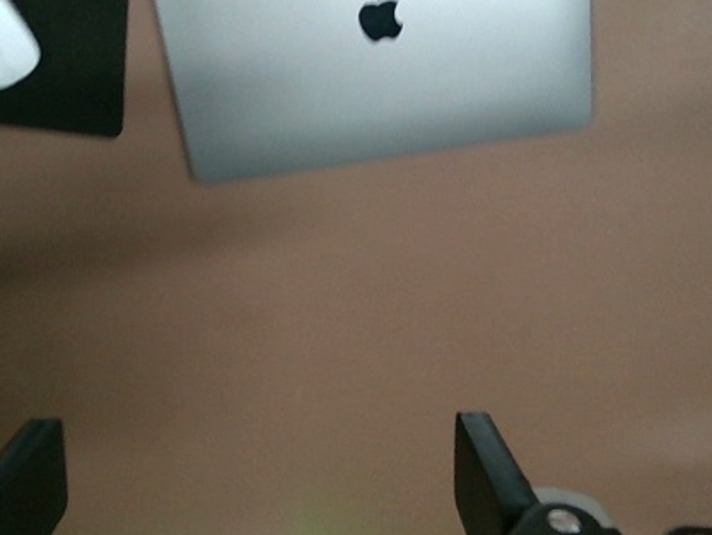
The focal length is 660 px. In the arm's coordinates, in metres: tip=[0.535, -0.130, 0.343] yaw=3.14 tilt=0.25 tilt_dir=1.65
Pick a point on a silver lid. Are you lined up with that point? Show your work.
Silver lid: at (371, 0)
Where the gripper would land: (280, 110)
Offset right in the image ≈ 0.066 m
Offset up in the image ≈ 0.077 m
Image right, in the arm's axes = (cos(yaw), sin(yaw)) = (cos(3.14), sin(3.14)) = (-1.000, 0.002)
Image up, in the arm's axes = (-sin(yaw), cos(yaw)) = (-0.002, -1.000)
Move = offset right * image right + offset up * image up = 0.066 * (-1.000, 0.002) + 0.077 * (-0.002, -1.000) = (-0.066, -0.077) m
Target = tip + move = (0.535, -0.130) + (-0.066, -0.077) = (0.469, -0.207) m
Distance to move = sqrt((-0.066)^2 + (-0.077)^2) = 0.101 m
Lined up (within 0.02 m)? 0.101 >= 0.02, so no
